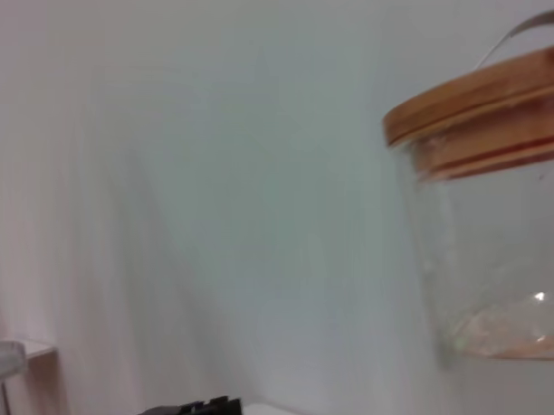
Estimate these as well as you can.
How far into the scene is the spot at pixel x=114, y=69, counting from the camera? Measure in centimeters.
I'd estimate 107.5 centimeters.
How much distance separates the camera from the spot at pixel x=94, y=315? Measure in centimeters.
It's roughly 133.6 centimeters from the lens.
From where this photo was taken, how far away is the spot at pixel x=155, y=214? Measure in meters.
Roughly 1.040 meters from the viewpoint.
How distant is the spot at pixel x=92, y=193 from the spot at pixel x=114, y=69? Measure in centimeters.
Roughly 30.3 centimeters in a straight line.
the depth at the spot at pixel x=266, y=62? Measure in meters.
Maybe 0.739 meters.
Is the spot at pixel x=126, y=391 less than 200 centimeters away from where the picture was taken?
Yes
